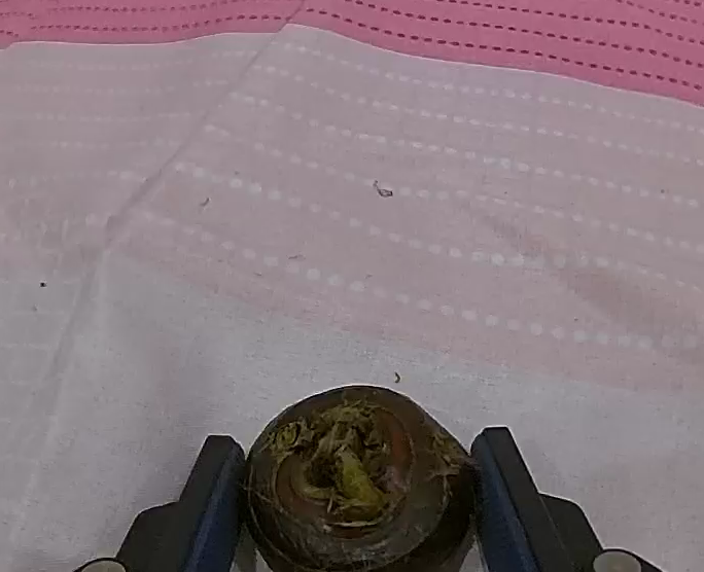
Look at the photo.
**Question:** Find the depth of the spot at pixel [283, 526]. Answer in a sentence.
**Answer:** Seen from the camera, the spot at pixel [283, 526] lies at a depth of 4.0 inches.

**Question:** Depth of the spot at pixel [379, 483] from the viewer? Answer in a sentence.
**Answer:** From the lens, the spot at pixel [379, 483] is about 4.1 inches away.

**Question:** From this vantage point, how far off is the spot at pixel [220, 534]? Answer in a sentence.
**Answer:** The picture puts the spot at pixel [220, 534] at a depth of 3.8 inches.

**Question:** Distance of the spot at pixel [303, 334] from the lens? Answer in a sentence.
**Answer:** Seen from the camera, the spot at pixel [303, 334] lies at a depth of 5.7 inches.

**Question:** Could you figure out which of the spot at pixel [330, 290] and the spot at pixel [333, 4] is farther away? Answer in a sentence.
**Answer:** Measured from the camera, the farther of the spot at pixel [330, 290] and the spot at pixel [333, 4] is the spot at pixel [333, 4].

